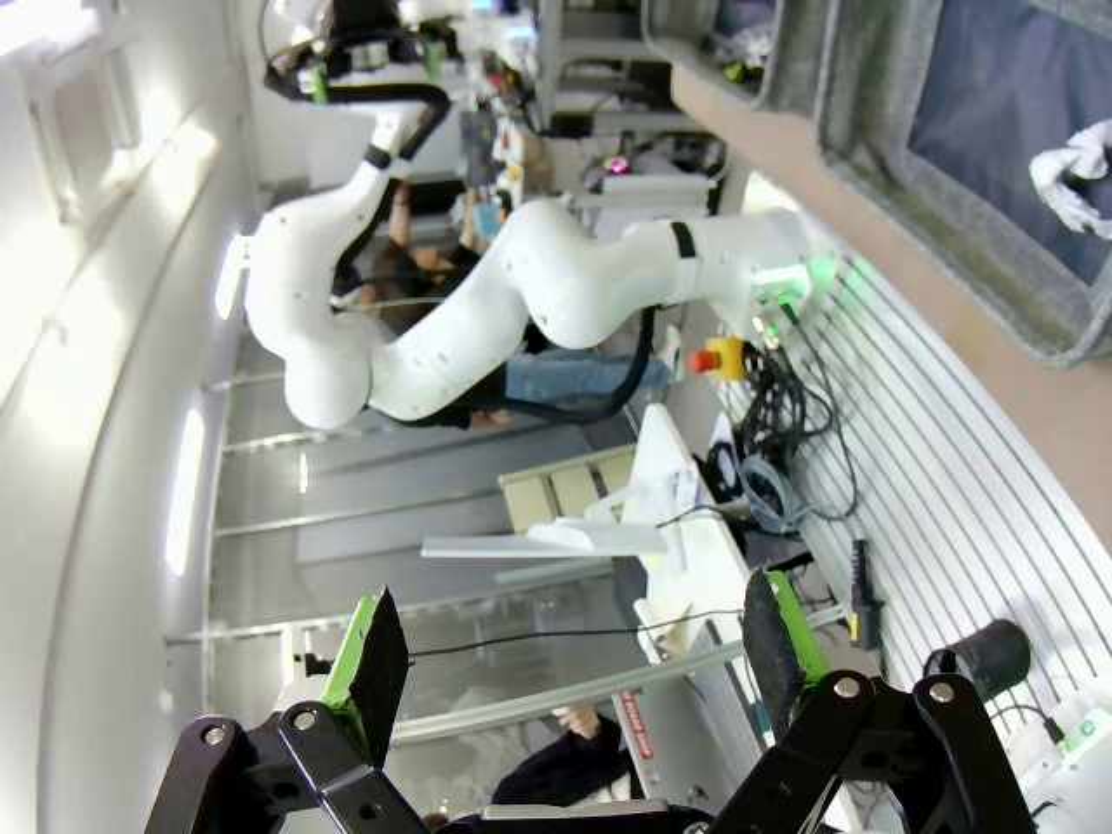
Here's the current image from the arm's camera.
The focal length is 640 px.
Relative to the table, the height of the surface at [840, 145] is 5.4 centimeters.
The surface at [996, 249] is 0.0 centimeters above the table.
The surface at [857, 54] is 5.0 centimeters above the table.
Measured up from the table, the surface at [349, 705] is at 42.3 centimeters.
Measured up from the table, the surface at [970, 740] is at 32.7 centimeters.
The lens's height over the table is 39.8 centimeters.
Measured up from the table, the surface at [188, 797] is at 45.1 centimeters.
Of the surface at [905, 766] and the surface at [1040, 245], the surface at [905, 766] is higher.
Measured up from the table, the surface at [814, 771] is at 35.5 centimeters.
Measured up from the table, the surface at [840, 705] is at 34.3 centimeters.
